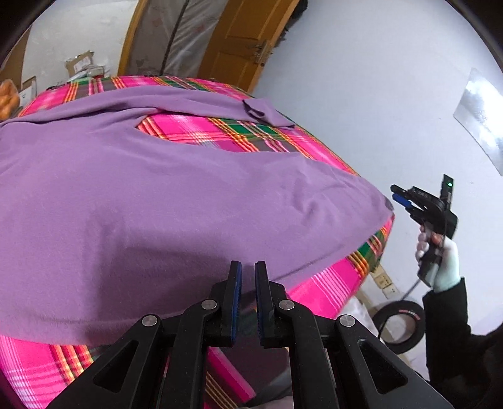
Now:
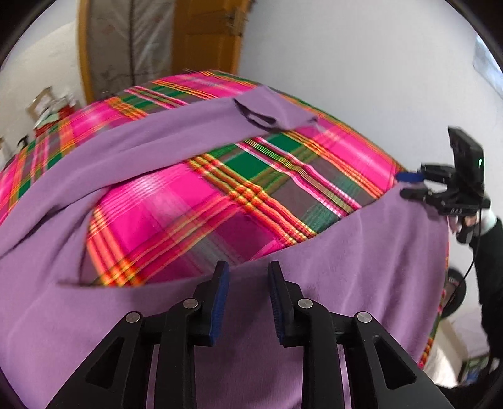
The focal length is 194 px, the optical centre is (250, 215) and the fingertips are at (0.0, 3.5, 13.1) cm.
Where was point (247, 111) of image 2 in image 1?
[249, 108]
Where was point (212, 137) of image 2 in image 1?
[223, 113]
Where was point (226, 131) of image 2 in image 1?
[232, 113]
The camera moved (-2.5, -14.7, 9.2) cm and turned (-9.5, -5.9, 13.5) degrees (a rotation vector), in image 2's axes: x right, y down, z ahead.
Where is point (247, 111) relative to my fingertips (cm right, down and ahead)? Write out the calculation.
Match in image 1: (249, 108)
Lens distortion: too large to triangulate
Estimated depth ≈ 25.5 cm
Right of the camera ≈ -0.4 cm
Down from the camera ≈ -15.2 cm
Offset = (right, down, depth) − fingertips = (-0.4, -15.2, 25.5) − (0.0, 3.5, 13.1) = (-0.4, -18.7, 12.4) cm
Would the fingertips close on that exact spot? no
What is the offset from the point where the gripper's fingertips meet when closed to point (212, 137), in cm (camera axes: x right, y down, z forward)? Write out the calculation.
Match in image 1: (223, 113)
Lens distortion: too large to triangulate
Estimated depth ≈ 21.8 cm
Right of the camera ≈ -4.6 cm
Down from the camera ≈ -9.5 cm
Offset = (right, down, depth) − fingertips = (-4.6, -9.5, 21.8) − (0.0, 3.5, 13.1) = (-4.6, -13.0, 8.7) cm
Would the fingertips close on that exact spot? no
